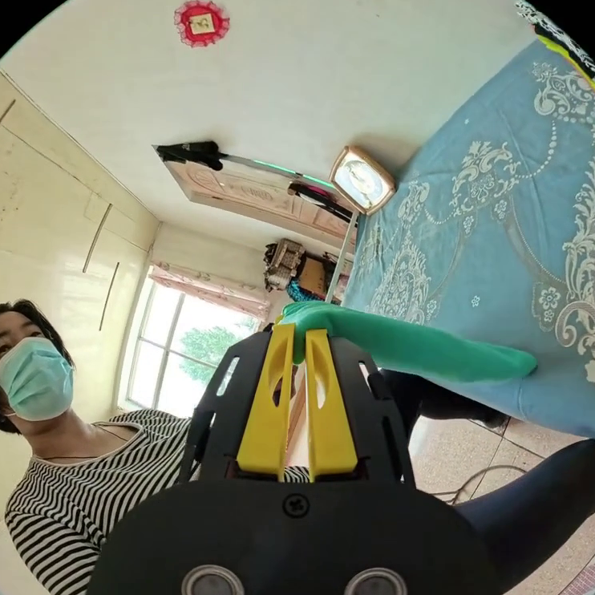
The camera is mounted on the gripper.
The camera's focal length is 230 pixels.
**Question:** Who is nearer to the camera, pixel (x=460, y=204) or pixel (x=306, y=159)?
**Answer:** Pixel (x=460, y=204).

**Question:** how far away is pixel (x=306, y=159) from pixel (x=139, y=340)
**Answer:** 5.42 meters.

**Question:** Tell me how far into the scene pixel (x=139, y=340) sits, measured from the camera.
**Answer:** 4.73 meters.

